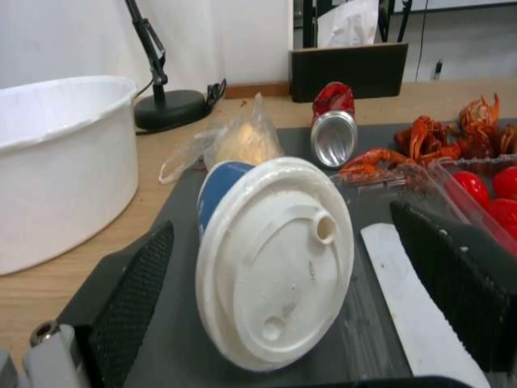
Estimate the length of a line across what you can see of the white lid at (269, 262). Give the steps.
Physical size ≈ 8.0 cm
Edges: (202, 240), (347, 288)
Size in the image = √((347 - 202)² + (288 - 240)²) = 153 px
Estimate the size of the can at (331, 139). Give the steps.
Physical size ≈ 5.2 cm
Edges: (311, 139), (357, 139)
Size in the image = 357 - 311 = 46 px
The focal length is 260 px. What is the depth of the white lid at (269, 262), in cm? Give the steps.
Distance = focal length × physical size / size in the image = 260 × 8.0 / 153 = 13.6 cm
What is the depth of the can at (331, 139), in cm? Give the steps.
Distance = focal length × physical size / size in the image = 260 × 5.2 / 46 = 29.4 cm
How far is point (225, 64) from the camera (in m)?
0.609
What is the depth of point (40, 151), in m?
0.201
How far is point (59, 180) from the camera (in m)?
0.220
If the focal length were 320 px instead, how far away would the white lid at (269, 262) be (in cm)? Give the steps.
Distance = focal length × physical size / size in the image = 320 × 8.0 / 153 = 16.7 cm
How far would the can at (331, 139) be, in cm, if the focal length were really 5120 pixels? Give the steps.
Distance = focal length × physical size / size in the image = 5120 × 5.2 / 46 = 578.8 cm
